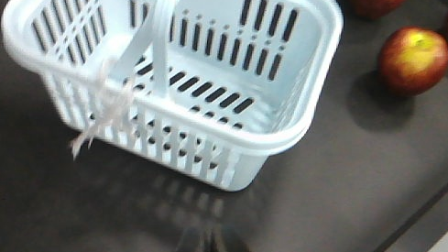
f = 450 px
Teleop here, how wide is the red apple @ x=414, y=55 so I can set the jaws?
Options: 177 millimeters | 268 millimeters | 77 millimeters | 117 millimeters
77 millimeters
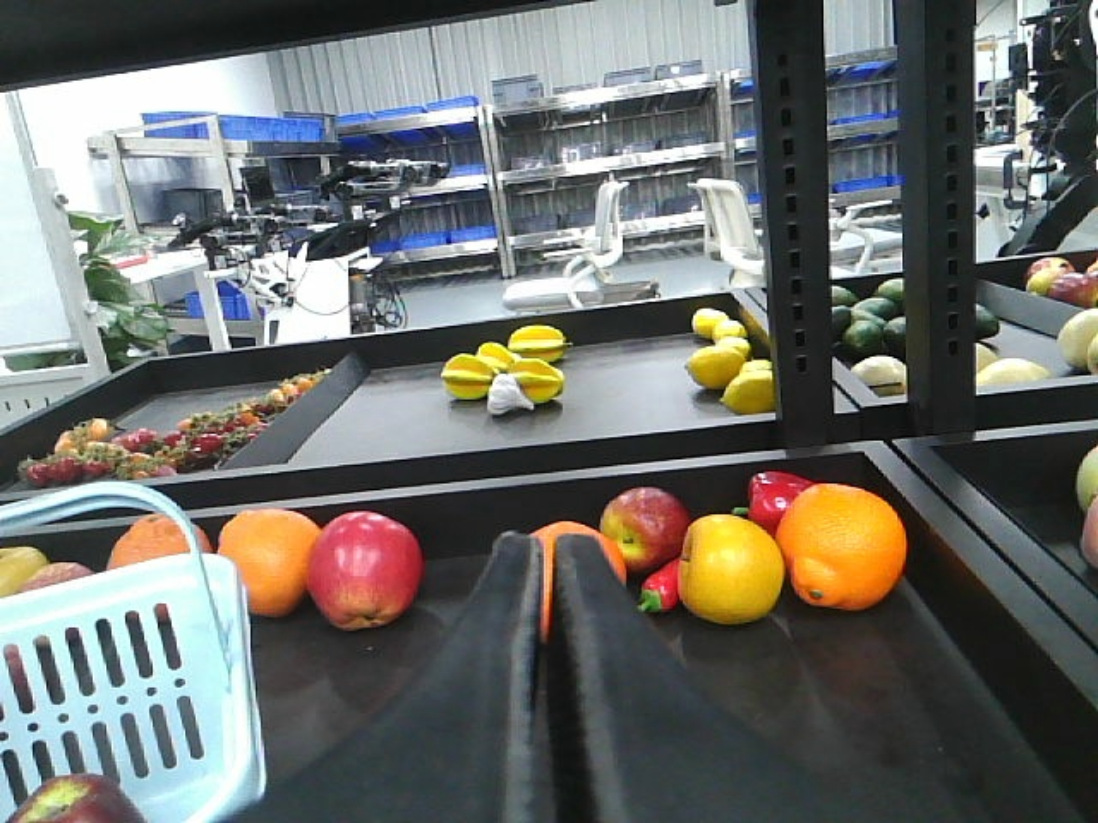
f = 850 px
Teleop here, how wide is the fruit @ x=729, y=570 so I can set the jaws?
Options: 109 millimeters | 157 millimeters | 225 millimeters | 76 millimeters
76 millimeters
